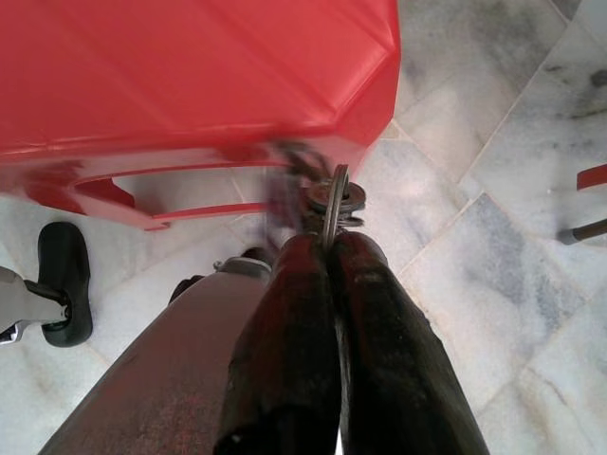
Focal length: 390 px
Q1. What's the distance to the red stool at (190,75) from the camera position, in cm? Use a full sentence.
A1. In this image, the depth of the red stool at (190,75) is roughly 18.9 centimetres.

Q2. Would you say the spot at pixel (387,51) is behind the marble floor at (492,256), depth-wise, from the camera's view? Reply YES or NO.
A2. NO.

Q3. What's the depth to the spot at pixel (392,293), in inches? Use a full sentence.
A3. From the lens, the spot at pixel (392,293) is about 2.6 inches away.

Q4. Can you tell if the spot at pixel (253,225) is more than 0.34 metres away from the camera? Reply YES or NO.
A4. YES.

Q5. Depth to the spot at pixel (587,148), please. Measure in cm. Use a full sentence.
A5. From the viewpoint of this photo, the spot at pixel (587,148) is 66.2 centimetres away.

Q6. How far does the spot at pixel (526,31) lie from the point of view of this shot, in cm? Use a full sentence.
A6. The depth of the spot at pixel (526,31) is 66.2 centimetres.

